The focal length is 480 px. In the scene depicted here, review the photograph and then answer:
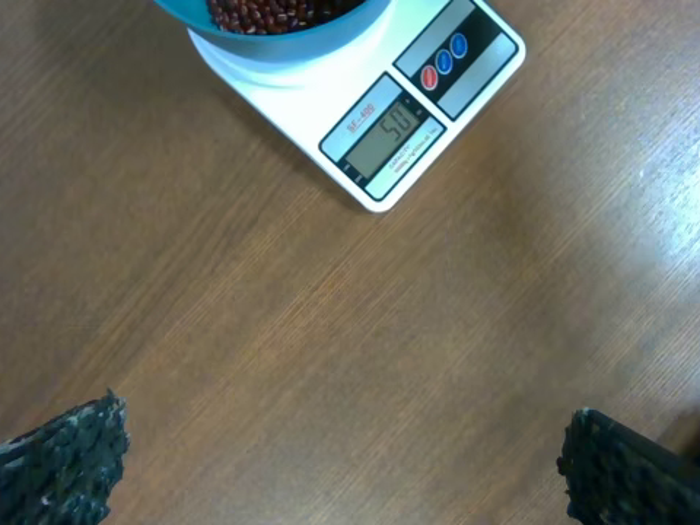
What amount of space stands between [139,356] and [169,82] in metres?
0.20

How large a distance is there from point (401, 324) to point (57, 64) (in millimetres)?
312

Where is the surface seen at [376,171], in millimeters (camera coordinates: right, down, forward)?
(18, -60, 311)

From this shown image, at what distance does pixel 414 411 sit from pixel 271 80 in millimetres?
236

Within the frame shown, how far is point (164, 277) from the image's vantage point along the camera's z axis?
0.33 m

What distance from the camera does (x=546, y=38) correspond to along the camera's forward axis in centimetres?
32.8

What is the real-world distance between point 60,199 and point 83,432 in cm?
31.2

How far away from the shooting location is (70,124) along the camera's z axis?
1.119 feet

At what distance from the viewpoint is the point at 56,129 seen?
1.120 ft

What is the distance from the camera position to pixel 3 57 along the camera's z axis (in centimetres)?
34.7

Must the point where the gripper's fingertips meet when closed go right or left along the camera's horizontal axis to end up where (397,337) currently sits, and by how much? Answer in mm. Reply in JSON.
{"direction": "right", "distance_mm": 32}

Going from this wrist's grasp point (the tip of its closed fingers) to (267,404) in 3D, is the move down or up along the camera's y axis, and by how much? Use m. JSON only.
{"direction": "down", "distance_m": 0.062}

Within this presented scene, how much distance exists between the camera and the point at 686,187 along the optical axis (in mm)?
317

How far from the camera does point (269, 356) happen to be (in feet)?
1.06

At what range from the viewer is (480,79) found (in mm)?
313

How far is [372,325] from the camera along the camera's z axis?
0.32 meters

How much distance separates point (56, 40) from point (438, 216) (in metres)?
0.31

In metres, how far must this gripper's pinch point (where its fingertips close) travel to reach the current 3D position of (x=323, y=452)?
0.24

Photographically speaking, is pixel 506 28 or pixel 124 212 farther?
pixel 124 212

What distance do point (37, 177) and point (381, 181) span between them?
9.74 inches

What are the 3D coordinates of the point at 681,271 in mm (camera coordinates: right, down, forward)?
(223, 6, 314)

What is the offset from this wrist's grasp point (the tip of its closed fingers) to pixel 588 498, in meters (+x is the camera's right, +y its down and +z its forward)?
(0.046, 0.011, -0.005)

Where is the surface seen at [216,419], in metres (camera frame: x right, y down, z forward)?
(-0.091, 0.107, 0.322)
